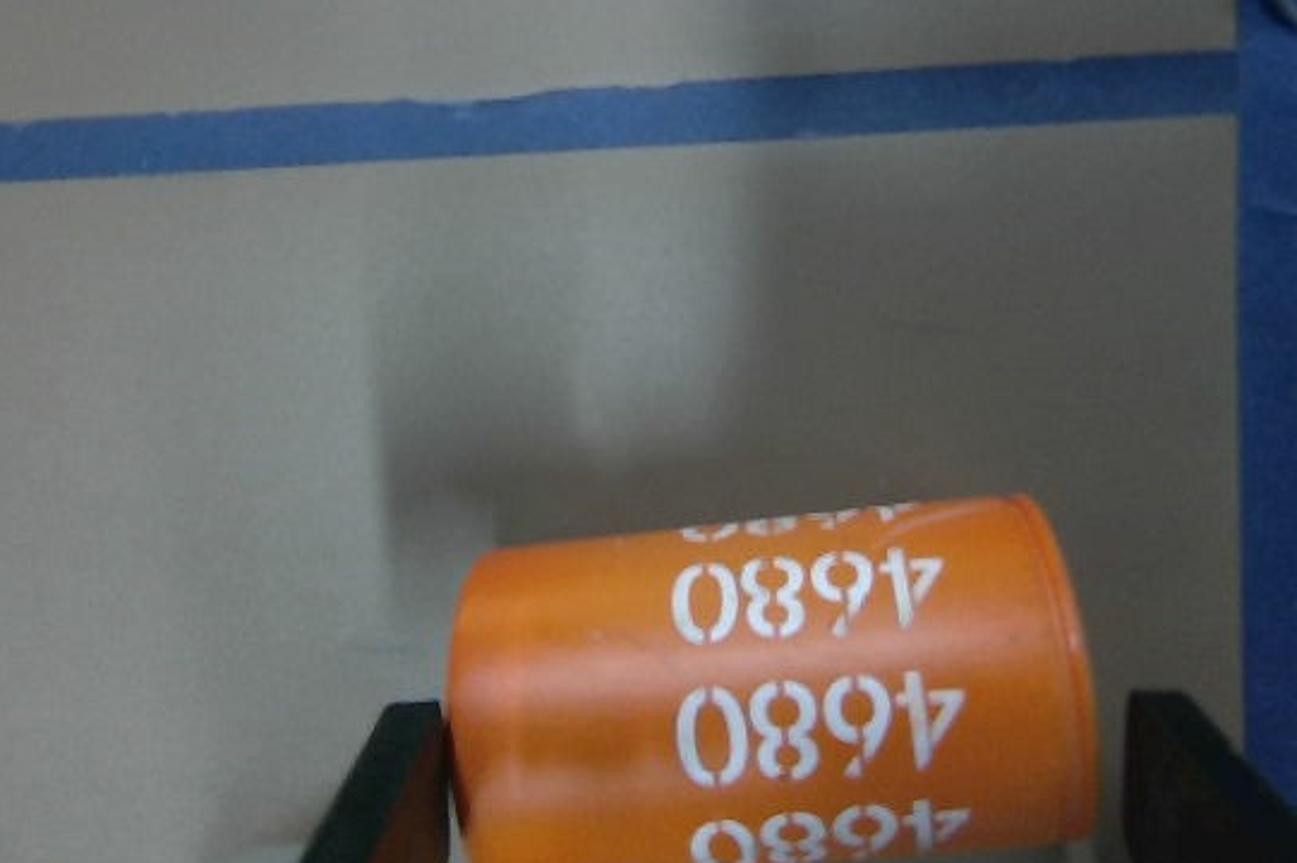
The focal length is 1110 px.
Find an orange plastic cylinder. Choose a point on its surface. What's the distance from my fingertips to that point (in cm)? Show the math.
Where the fingertips would meet: at (775, 722), depth: about 16.0 cm
Orange plastic cylinder: at (852, 684), depth: about 13.3 cm
Forward = object depth - fingertip depth = 13.3 - 16.0 = -2.7 cm
Right of the fingertips: about 0.7 cm
Down from the fingertips: about -1.4 cm
Total distance = sqrt(forward^2 + right^2 + down^2) = sqrt((-2.7)^2 + 0.7^2 + (-1.4)^2) = 3.1 cm
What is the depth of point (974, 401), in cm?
17.6
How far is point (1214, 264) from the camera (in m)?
0.172
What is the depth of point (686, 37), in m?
0.175
